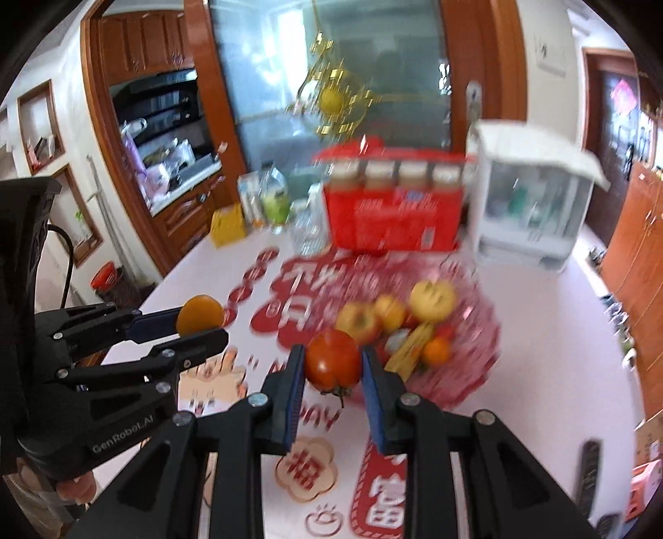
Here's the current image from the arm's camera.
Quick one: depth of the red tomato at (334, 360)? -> 10.9 centimeters
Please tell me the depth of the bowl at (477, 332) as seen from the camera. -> 32.3 centimeters
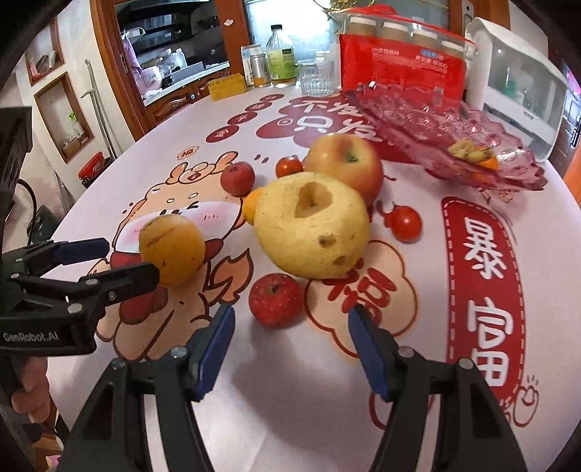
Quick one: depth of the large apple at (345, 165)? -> 15.1 centimeters
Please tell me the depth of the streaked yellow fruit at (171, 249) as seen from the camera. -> 13.0 centimeters
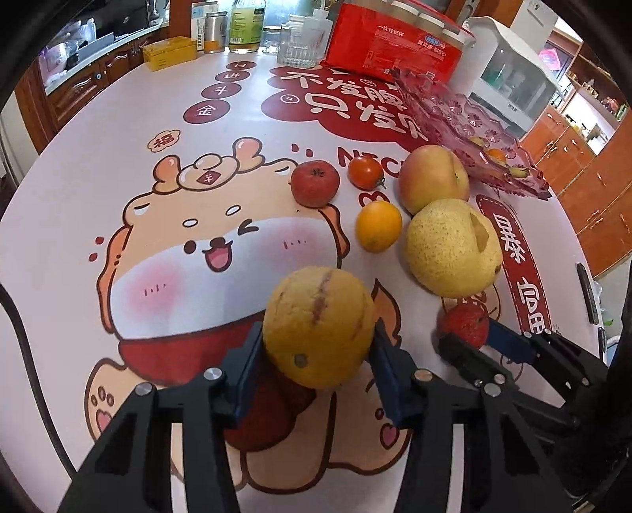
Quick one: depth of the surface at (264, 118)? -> 22.4 centimeters
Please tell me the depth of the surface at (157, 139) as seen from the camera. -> 18.5 centimeters
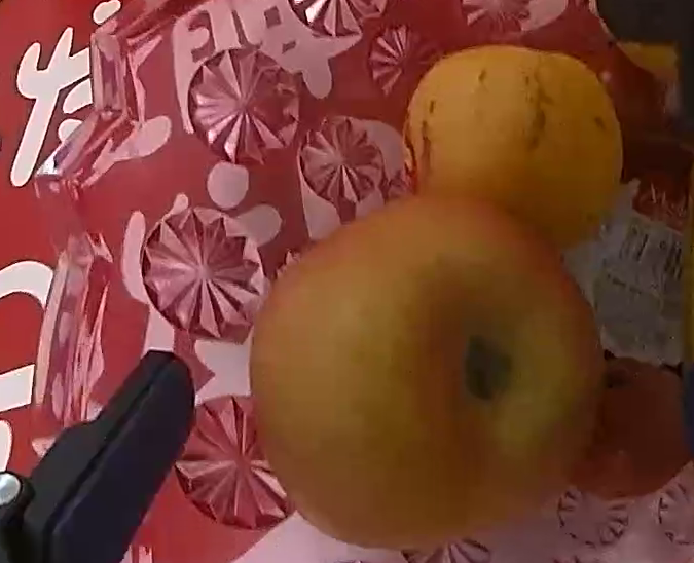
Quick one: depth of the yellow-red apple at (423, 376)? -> 9.1 centimeters
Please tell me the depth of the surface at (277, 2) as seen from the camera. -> 15.1 centimeters
